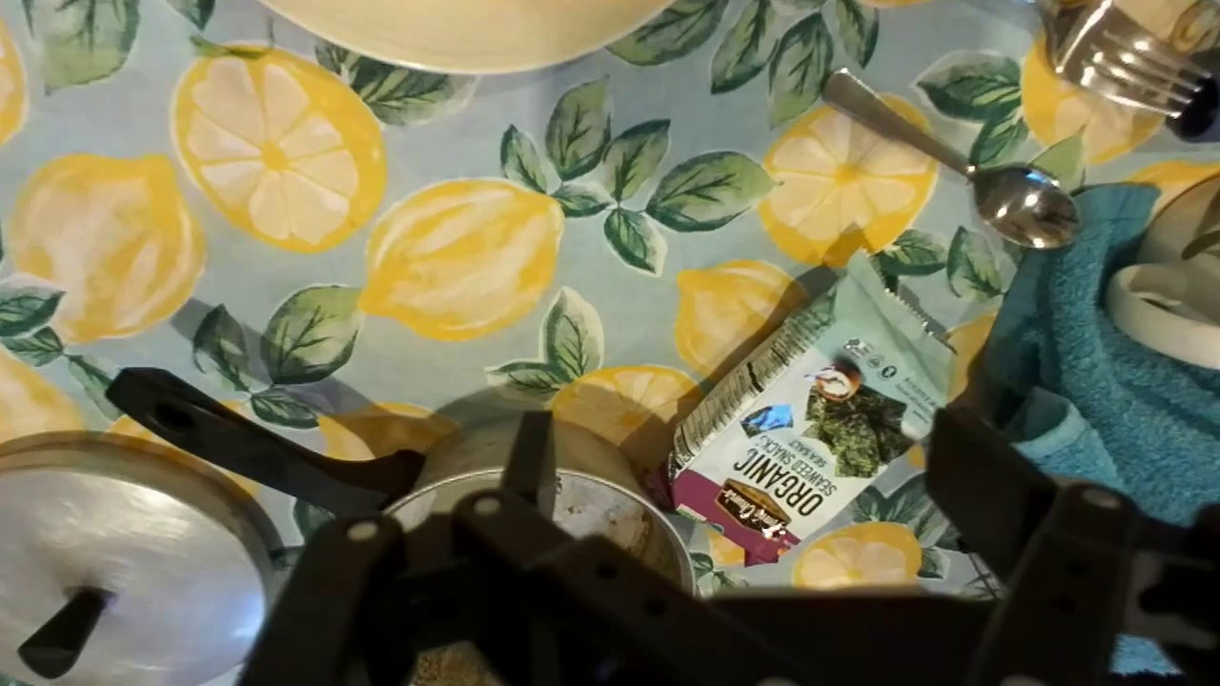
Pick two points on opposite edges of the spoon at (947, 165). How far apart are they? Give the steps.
True size ~ 11.9 cm
Edges: (833, 106), (1077, 233)
Size in the image = sqrt((1077 - 833)**2 + (233 - 106)**2) = 275 px
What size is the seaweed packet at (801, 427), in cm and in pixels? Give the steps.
True size ~ 13.6 cm
Edges: (703, 520), (920, 317)
Size in the image = sqrt((920 - 703)**2 + (520 - 317)**2) = 297 px
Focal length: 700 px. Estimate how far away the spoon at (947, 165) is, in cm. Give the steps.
Distance = focal length * true size / size in the image = 700 * 11.9 / 275 = 30.3 cm
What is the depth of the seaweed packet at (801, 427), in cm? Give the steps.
Distance = focal length * true size / size in the image = 700 * 13.6 / 297 = 32.1 cm
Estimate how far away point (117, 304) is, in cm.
28.8
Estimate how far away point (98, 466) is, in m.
0.310
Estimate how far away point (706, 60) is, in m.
0.268
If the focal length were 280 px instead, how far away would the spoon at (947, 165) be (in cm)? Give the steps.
Distance = focal length * true size / size in the image = 280 * 11.9 / 275 = 12.1 cm
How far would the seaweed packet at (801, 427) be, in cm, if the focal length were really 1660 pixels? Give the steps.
Distance = focal length * true size / size in the image = 1660 * 13.6 / 297 = 76.0 cm
